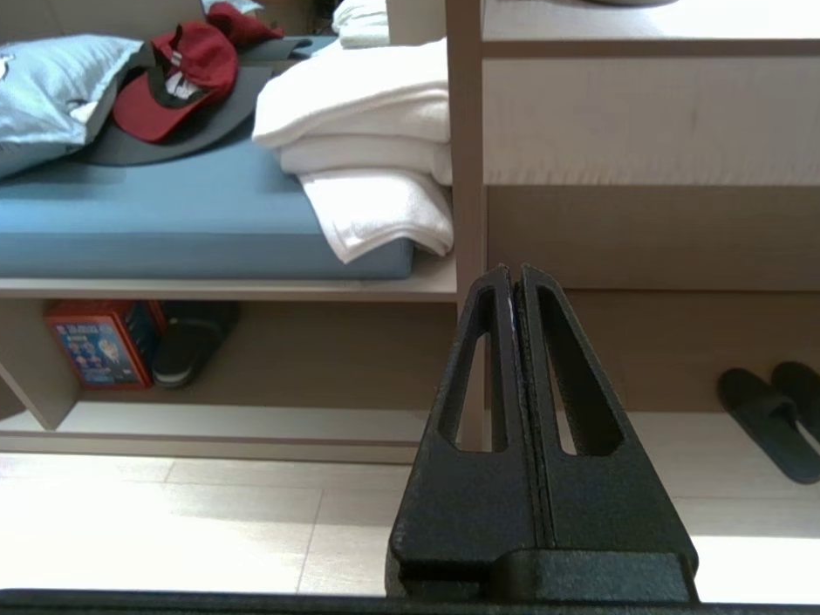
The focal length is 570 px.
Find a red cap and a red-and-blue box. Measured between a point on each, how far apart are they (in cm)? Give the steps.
Red cap: pixel (184, 84), depth ≈ 99.7 cm
Red-and-blue box: pixel (106, 332), depth ≈ 106.0 cm
Gap across the image ≈ 47.5 cm
Depth gap = 106.0 - 99.7 = 6.3 cm
Distance = √(gap across the image² + depth gap²) = √(47.5² + 6.3²) = 47.9 cm
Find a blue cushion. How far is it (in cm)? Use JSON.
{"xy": [203, 216], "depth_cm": 81.1}
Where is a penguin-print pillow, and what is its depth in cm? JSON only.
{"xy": [13, 110], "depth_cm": 81.1}
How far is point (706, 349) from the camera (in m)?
1.279
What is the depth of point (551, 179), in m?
0.689
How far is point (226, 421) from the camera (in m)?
1.089
